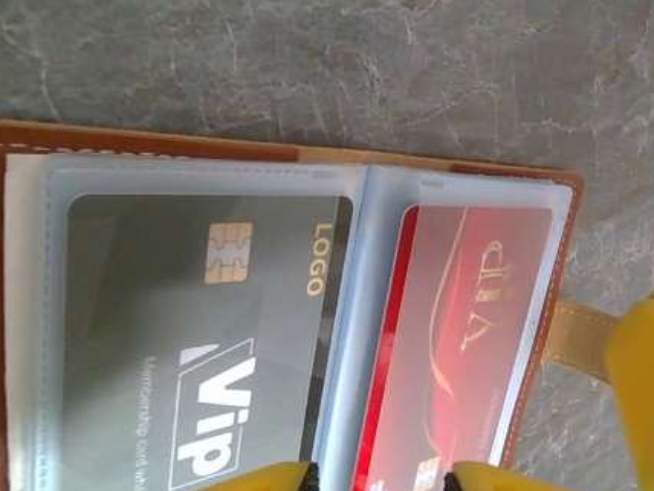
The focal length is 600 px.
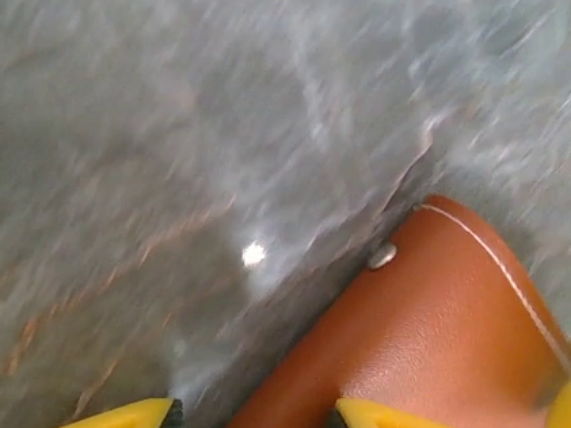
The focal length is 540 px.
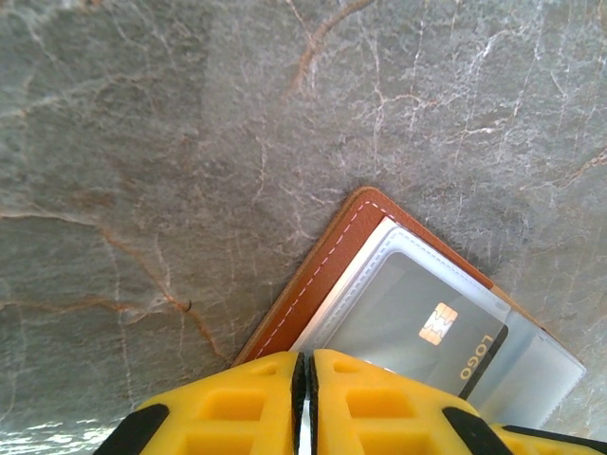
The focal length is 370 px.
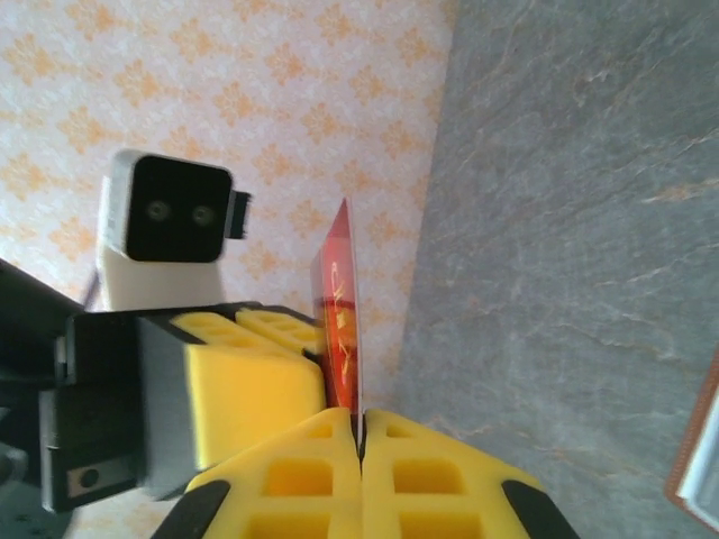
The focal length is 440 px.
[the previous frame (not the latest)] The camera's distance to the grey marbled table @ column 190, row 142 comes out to 0.07m.
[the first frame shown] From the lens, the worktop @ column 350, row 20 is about 0.12m away.
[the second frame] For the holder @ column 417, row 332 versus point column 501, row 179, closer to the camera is the holder @ column 417, row 332.
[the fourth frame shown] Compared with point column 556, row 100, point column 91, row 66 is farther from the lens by 0.16m.
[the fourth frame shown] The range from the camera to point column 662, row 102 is 0.29m.
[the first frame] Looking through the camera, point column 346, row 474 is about 0.14m away.
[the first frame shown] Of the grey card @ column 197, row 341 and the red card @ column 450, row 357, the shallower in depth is the grey card.
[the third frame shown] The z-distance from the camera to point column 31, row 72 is 0.05m.
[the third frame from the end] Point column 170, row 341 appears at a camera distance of 0.09m.
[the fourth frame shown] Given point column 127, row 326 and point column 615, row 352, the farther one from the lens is point column 615, row 352.
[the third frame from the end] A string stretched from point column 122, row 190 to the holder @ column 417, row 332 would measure 0.06m.
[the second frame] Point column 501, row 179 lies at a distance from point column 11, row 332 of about 0.10m.
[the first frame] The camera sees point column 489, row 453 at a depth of 0.18m.
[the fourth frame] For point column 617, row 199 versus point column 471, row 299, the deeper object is point column 471, row 299.
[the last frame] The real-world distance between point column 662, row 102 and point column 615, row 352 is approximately 0.17m.
